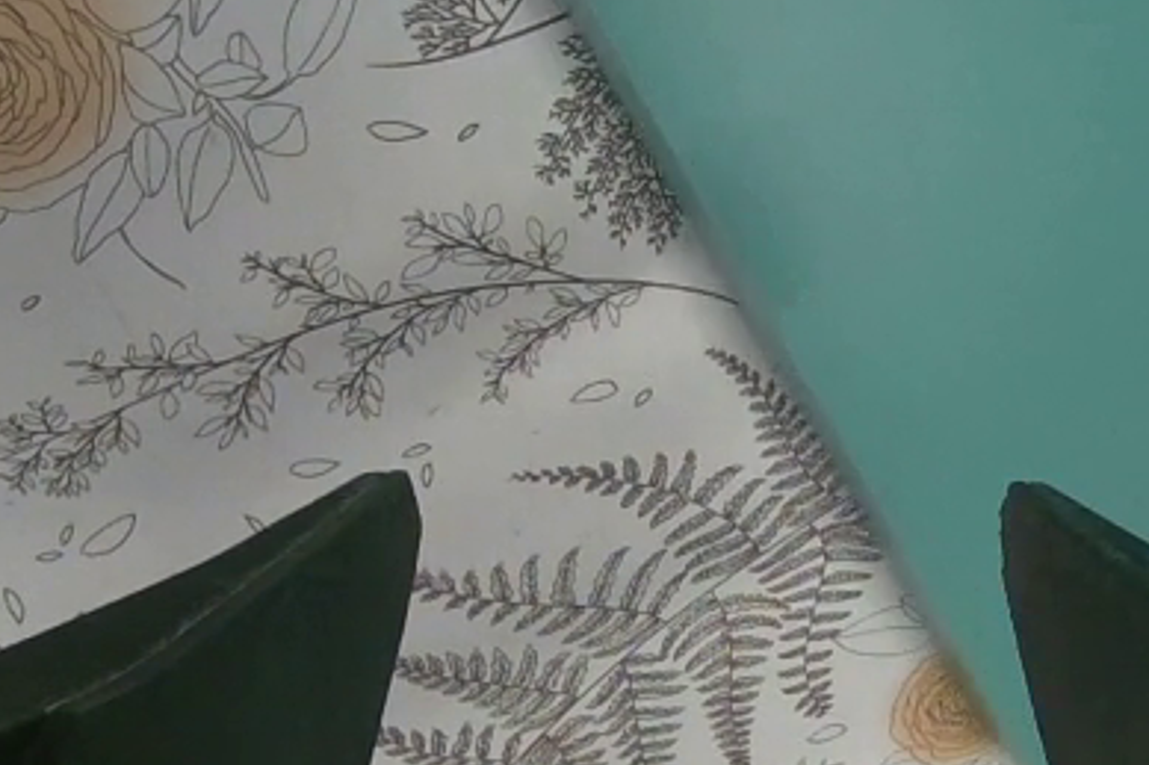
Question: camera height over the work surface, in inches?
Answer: The camera is at 7.5 inches.

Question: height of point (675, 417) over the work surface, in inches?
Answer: Its height is 0.0 inches.

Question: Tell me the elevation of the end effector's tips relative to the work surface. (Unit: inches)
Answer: The drop is 2.7 inches.

